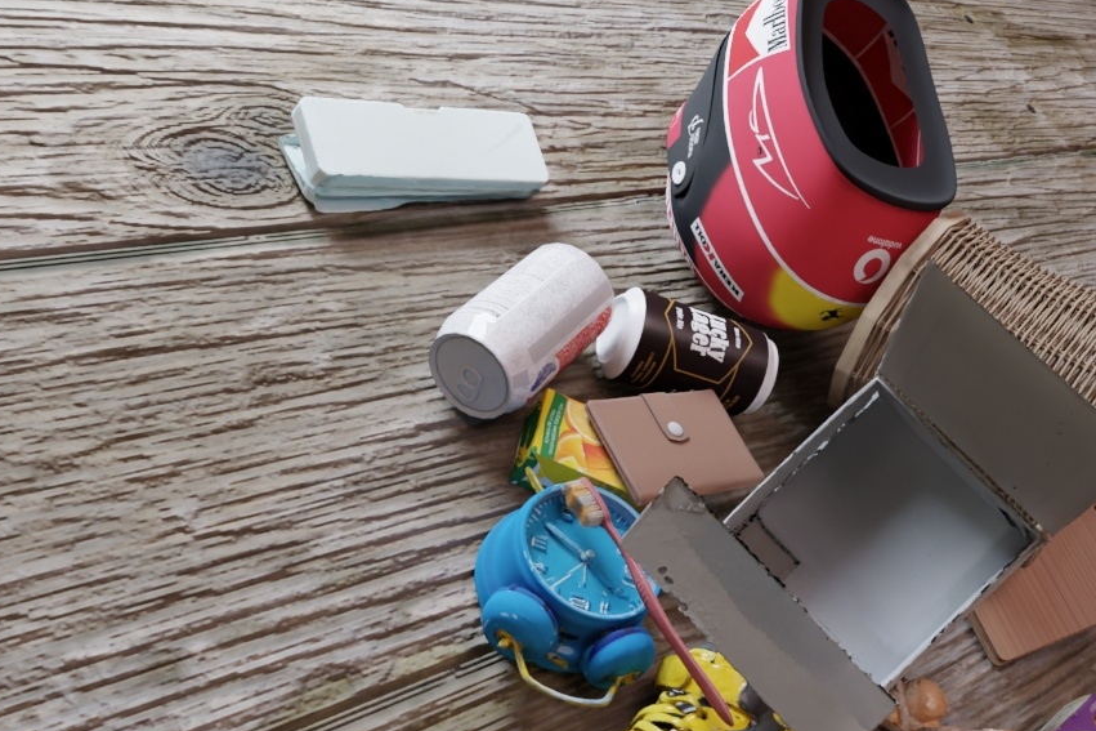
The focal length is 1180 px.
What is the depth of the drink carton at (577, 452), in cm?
82.7
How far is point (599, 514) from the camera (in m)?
0.70
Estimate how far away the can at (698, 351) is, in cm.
90.9
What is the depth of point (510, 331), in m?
0.79
